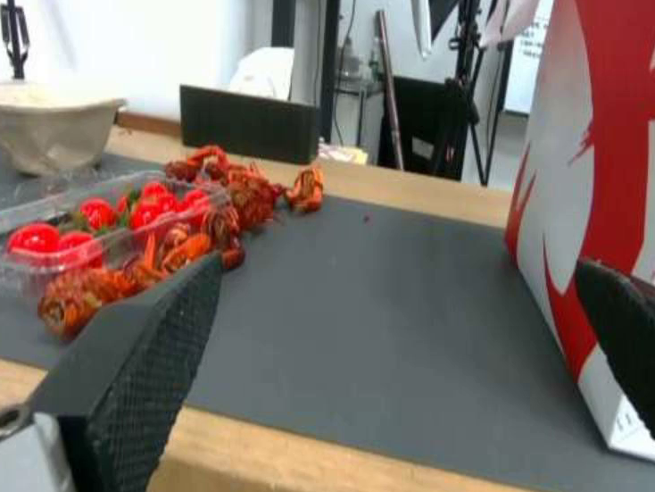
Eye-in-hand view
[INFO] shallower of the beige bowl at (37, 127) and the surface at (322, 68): The beige bowl at (37, 127)
